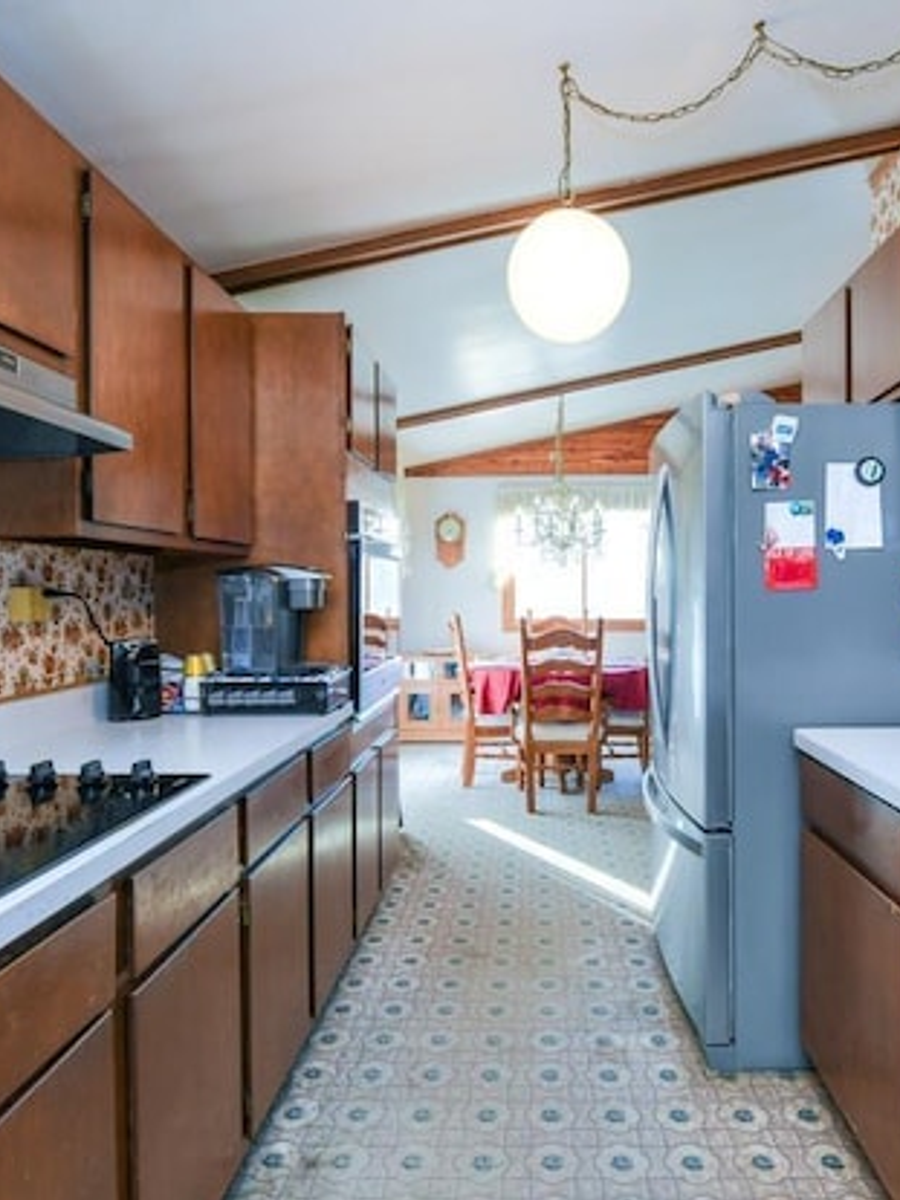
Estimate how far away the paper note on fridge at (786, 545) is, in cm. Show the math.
Endpoints: (790, 500), (790, 591)
Real span ≈ 22.2 cm
Span in the image = 591 - 500 = 91 px
Focal length ≈ 830 px
Depth = focal length × real span / span in the image = 830 × 22.2 / 91 = 202.5 cm
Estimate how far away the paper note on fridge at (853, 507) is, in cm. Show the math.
Endpoints: (851, 462), (854, 551)
Real span ≈ 21.7 cm
Span in the image = √((854 - 851)² + (551 - 462)²) = 89 px
Depth = focal length × real span / span in the image = 830 × 21.7 / 89 = 202.4 cm
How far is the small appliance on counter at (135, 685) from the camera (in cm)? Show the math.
Endpoints: (135, 639), (135, 720)
Real span ≈ 22.3 cm
Span in the image = 720 - 639 = 81 px
Depth = focal length × real span / span in the image = 830 × 22.3 / 81 = 228.5 cm
